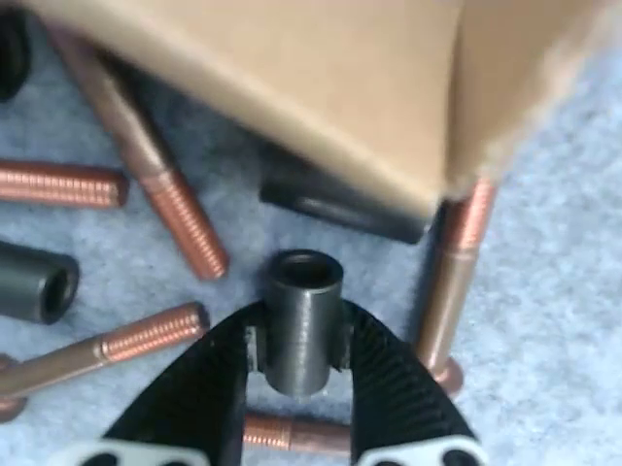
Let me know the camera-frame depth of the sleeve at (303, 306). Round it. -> 4 inches
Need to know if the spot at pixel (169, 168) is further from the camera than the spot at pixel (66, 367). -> no
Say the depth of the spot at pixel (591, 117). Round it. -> 3 inches
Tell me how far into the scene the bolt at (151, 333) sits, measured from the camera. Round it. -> 4 inches
